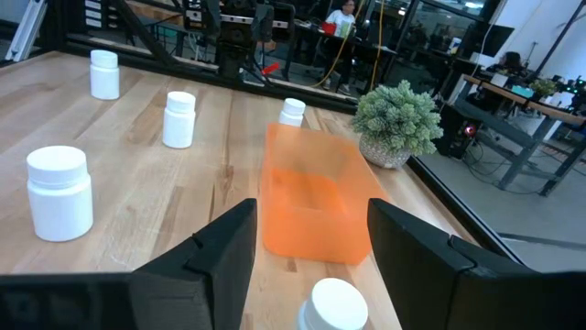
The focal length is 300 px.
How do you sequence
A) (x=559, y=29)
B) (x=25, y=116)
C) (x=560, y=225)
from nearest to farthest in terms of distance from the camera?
(x=25, y=116)
(x=560, y=225)
(x=559, y=29)

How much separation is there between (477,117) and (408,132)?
354.8 cm

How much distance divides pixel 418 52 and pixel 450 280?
16.035 ft

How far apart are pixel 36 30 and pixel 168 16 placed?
93.2 centimetres

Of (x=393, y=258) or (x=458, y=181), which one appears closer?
(x=393, y=258)

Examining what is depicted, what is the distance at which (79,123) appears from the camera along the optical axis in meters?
0.410

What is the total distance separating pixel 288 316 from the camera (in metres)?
0.247

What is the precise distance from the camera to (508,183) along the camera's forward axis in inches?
123.36

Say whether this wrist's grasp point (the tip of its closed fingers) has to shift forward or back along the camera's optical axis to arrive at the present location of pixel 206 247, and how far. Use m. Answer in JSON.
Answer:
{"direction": "back", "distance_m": 0.041}

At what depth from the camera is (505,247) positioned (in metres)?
0.380

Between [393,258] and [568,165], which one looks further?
[568,165]

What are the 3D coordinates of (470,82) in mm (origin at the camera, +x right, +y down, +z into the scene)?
(2164, -990, 3547)

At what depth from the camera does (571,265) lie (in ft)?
7.186

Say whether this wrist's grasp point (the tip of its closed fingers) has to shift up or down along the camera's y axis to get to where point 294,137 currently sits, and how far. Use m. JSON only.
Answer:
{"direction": "up", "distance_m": 0.057}

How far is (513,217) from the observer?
8.599ft

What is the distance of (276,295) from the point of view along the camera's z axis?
262 millimetres

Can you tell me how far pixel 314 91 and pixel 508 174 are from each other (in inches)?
127.47

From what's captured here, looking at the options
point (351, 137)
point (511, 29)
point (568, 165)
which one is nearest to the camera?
point (351, 137)

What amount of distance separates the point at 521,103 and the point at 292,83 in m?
3.152

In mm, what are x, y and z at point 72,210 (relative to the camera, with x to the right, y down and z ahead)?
(-179, 38, 242)

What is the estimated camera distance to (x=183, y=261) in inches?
2.43

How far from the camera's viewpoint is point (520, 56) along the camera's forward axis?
158.03 inches

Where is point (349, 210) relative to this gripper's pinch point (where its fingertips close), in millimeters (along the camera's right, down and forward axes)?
(67, 42, 285)

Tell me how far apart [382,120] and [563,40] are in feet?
15.918

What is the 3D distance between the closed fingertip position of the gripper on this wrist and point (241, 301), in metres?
0.041

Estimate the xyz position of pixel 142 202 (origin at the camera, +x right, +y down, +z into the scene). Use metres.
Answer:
(-0.159, 0.041, 0.318)
